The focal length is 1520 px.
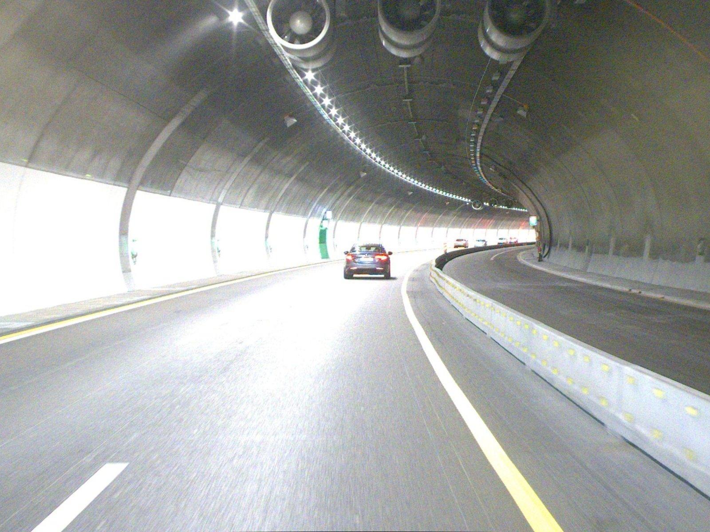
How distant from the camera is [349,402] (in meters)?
14.3

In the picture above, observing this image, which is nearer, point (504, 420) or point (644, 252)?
point (504, 420)

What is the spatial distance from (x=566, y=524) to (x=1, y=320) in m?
19.8

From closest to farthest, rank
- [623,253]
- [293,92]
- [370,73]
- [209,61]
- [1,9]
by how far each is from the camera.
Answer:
[1,9] → [209,61] → [293,92] → [370,73] → [623,253]

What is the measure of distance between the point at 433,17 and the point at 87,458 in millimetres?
26880

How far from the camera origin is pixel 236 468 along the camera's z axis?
1009cm

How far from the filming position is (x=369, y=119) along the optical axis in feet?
259

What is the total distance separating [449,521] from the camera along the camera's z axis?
8.22 meters

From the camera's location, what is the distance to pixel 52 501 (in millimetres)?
8772

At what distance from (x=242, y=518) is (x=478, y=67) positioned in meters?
49.8

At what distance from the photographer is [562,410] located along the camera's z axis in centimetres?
1368

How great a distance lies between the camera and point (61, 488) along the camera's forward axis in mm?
9278

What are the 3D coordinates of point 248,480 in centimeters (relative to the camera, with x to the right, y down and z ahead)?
(-67, 134, 954)

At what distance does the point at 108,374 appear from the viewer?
17.1 metres

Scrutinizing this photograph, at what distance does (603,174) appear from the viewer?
66.4 meters

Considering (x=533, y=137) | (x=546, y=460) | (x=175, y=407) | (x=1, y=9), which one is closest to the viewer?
(x=546, y=460)

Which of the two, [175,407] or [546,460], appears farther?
[175,407]

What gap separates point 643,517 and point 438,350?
476 inches

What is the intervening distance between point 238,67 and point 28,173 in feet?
44.4

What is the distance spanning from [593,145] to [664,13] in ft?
92.4

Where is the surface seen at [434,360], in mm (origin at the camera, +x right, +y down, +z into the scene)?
(996, 1180, 19043)

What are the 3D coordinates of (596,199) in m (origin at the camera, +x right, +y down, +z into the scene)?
(11.54, -3.16, 72.74)

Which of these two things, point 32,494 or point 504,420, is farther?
point 504,420
